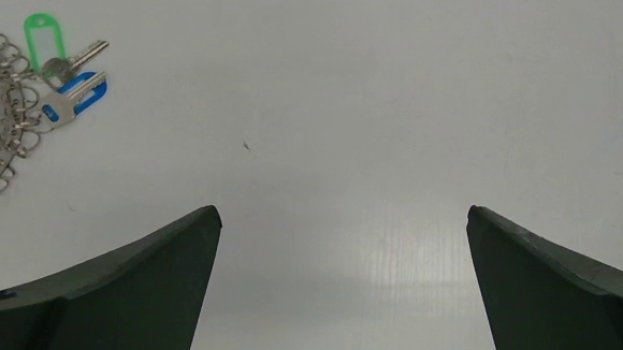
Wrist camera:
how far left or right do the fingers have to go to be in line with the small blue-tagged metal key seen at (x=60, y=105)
left by 20.7 cm
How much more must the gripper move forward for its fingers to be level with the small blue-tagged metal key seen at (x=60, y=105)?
14.5 cm
